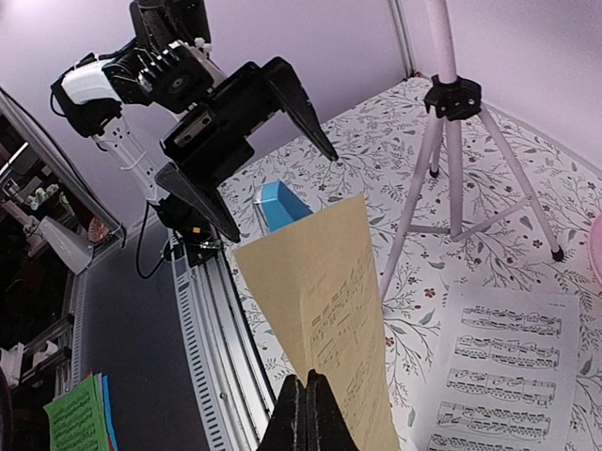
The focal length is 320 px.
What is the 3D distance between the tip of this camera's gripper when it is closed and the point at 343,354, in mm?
36

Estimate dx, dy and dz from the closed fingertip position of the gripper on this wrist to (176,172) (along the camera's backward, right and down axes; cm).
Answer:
(-12.6, -9.3, -8.9)

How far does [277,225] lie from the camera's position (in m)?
0.42

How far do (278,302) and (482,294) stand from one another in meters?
0.43

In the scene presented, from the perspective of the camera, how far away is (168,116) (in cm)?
74.9

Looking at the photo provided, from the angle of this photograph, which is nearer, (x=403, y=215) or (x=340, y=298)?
(x=340, y=298)

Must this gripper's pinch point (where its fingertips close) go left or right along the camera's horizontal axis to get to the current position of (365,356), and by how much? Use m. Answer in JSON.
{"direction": "right", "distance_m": 0.030}

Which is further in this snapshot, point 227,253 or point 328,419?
point 227,253

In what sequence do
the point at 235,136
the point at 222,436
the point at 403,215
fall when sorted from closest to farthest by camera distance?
the point at 235,136 < the point at 403,215 < the point at 222,436

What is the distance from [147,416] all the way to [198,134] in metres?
0.51

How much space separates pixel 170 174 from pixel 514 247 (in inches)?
19.27

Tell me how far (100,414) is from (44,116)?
0.71 metres

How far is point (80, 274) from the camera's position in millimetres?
838

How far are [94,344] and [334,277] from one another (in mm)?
768

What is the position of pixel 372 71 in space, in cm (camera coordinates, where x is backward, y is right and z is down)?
(-88.0, 21.3, -45.8)

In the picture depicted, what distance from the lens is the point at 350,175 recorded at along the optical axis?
26.62 inches

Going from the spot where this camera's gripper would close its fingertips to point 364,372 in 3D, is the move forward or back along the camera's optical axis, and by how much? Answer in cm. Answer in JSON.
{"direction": "forward", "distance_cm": 5.5}

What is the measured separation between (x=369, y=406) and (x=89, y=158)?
868 millimetres

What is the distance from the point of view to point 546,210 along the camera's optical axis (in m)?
0.44

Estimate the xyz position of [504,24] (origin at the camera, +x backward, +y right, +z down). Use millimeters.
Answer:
(-488, 423, -416)

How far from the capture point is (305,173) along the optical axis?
0.73 metres

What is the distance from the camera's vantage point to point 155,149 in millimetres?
788

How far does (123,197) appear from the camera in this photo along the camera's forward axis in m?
0.82

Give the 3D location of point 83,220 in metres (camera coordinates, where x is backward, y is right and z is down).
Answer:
(-0.952, -0.774, -0.011)

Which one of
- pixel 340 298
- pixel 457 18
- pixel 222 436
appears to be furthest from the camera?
pixel 457 18

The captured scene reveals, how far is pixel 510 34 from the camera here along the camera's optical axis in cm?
49.0

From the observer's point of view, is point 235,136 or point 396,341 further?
point 396,341
